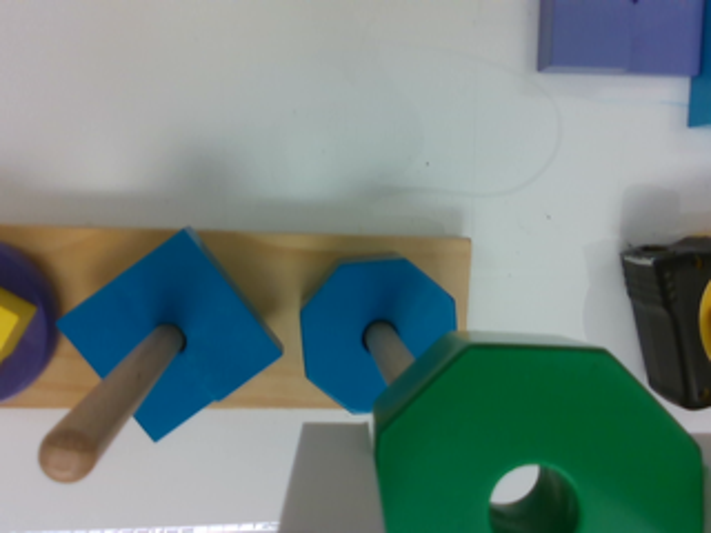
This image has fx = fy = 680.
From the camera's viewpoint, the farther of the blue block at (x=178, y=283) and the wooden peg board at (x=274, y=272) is the wooden peg board.
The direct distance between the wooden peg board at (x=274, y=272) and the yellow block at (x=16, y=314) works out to 0.111 m.
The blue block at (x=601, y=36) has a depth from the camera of 0.328 m.
